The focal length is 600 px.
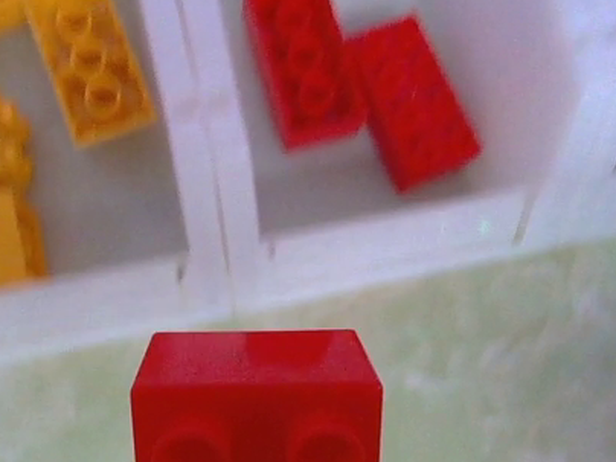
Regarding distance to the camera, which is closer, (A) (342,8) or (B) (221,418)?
(B) (221,418)

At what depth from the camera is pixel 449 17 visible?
25.8 cm

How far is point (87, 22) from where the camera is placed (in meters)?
0.23

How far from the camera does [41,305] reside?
18.4cm

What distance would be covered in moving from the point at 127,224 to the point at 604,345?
0.20 metres

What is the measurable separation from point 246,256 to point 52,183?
96 millimetres

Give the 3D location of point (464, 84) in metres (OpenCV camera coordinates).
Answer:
(0.063, -0.059, 0.255)

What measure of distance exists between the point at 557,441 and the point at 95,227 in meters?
0.20

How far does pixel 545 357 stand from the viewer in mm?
252

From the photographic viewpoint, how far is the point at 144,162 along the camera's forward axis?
0.24m

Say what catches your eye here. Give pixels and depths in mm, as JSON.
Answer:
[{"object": "red lego", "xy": [256, 447], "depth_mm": 72}]

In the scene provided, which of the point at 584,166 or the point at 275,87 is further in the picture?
the point at 275,87

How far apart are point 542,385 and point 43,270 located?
203mm

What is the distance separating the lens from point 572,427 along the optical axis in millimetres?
248

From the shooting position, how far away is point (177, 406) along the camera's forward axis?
70mm

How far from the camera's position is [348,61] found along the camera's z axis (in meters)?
0.24

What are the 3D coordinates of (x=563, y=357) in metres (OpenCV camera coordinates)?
(0.105, 0.053, 0.254)

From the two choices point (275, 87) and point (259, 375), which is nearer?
point (259, 375)
